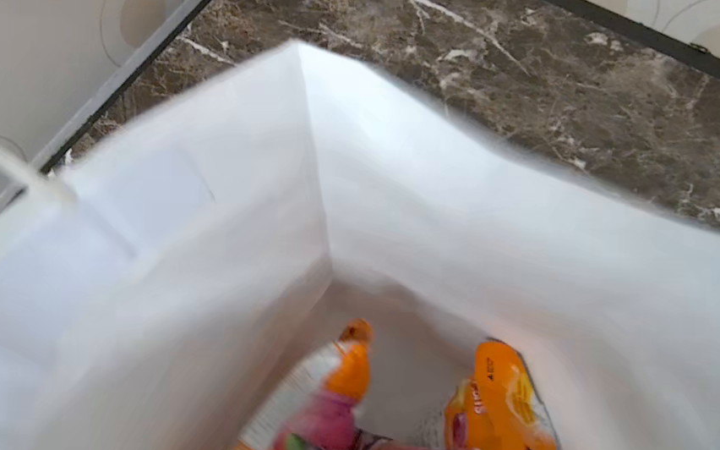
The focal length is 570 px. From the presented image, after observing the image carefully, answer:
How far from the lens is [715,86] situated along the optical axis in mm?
466

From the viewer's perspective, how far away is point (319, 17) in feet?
1.698

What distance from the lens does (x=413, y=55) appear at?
0.493 metres

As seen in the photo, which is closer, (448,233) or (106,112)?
(448,233)

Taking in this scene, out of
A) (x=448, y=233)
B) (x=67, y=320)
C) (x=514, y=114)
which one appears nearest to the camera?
(x=67, y=320)

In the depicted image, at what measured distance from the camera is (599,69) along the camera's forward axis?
1.567 feet

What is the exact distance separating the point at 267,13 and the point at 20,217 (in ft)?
1.399

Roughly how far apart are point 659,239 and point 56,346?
0.165 m

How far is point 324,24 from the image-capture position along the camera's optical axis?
514 millimetres

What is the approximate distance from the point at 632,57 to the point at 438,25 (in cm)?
15.0

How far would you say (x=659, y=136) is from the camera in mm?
451

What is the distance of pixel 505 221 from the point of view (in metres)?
0.175

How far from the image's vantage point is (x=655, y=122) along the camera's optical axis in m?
0.456

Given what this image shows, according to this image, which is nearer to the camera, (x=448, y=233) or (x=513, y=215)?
(x=513, y=215)

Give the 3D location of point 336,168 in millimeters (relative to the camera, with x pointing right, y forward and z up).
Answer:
(-9, 190, 17)

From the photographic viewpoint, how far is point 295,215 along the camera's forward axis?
0.203 m

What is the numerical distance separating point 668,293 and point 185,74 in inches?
17.28

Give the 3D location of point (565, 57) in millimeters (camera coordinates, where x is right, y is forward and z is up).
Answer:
(158, 484, 123)

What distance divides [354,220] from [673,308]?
3.96 inches

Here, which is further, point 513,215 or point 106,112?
point 106,112

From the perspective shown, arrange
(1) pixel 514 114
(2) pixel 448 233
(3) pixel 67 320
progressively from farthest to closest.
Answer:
(1) pixel 514 114, (2) pixel 448 233, (3) pixel 67 320

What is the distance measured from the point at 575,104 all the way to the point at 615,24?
0.292ft

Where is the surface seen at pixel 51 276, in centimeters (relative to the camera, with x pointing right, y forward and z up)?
(-8.5, 14.6, -1.3)
